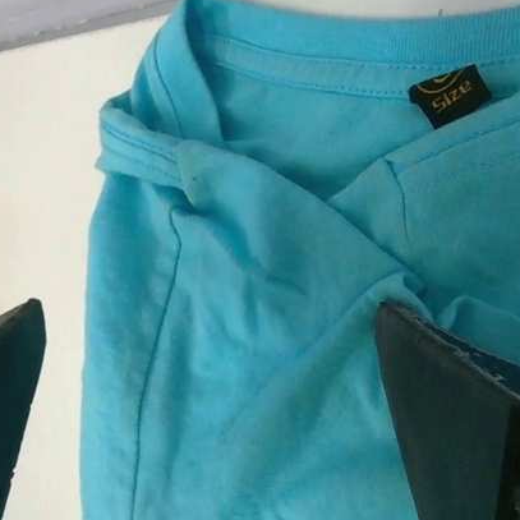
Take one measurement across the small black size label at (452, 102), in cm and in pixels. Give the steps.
Physical size ≈ 1.2 cm
Edge pixels: (440, 75), (460, 117)
Size in pixels = √((460 − 440)² + (117 − 75)²) = 47 px
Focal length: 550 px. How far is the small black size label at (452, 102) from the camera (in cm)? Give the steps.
Depth = focal length × physical size ÷ size in pixels = 550 × 1.2 ÷ 47 = 14.0 cm
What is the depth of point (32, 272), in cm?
27.4
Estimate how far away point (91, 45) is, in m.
0.25
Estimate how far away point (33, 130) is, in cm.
27.8
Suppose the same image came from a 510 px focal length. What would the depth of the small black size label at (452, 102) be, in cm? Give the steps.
Depth = focal length × physical size ÷ size in pixels = 510 × 1.2 ÷ 47 = 13.0 cm
